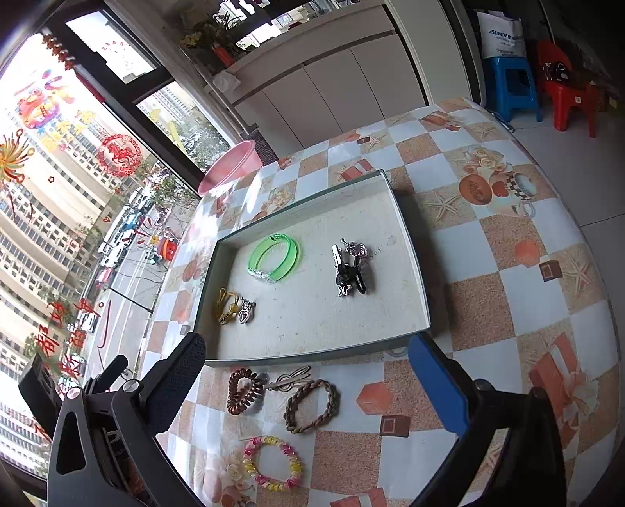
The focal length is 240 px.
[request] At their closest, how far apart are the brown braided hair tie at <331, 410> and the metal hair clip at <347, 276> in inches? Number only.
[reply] 4
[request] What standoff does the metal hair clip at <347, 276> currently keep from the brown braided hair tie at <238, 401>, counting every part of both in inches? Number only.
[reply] 5
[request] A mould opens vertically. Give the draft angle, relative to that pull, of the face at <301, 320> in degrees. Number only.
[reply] 89
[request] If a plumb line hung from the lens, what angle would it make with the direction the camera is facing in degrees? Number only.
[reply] 46
